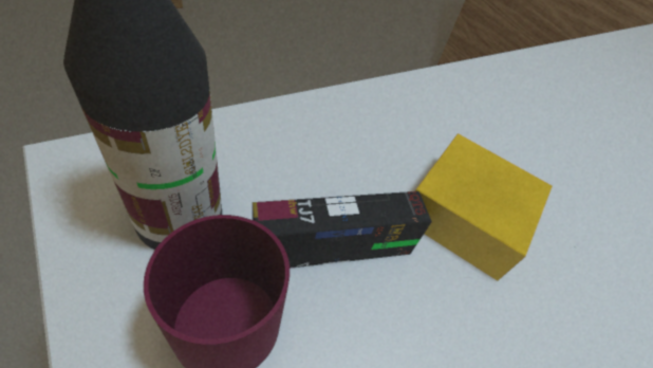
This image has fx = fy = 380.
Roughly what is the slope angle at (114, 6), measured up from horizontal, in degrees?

65

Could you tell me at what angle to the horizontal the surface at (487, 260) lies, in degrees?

90

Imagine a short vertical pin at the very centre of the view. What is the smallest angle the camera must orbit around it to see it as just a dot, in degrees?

40

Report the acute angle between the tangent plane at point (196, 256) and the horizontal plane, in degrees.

89

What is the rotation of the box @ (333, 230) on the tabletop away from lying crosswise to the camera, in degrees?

11

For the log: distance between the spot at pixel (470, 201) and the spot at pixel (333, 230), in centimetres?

11.9

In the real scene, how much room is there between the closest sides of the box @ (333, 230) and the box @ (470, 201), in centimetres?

0.6

